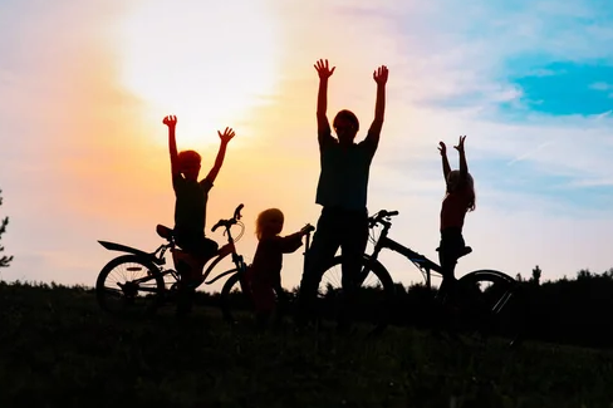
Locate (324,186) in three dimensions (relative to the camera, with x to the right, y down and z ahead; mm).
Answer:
(207, -200, 9840)

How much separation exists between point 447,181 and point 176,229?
366cm

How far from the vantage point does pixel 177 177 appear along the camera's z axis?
37.5 feet

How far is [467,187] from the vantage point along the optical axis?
1097 cm

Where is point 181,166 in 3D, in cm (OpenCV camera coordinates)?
(-168, -51, 1154)

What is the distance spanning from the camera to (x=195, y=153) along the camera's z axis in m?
11.6

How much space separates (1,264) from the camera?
1763 inches

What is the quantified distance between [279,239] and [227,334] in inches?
76.3

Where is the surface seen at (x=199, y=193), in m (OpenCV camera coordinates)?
(-1.44, -0.14, 11.53)

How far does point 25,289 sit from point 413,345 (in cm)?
877

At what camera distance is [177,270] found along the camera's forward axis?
11831 mm

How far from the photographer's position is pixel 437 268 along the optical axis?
424 inches

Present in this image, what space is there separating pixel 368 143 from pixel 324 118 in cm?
57

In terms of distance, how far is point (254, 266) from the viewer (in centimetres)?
1092

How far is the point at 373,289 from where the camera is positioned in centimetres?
1063

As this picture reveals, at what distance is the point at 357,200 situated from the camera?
9.81m

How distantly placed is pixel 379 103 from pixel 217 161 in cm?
285

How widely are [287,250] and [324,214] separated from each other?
3.57 ft
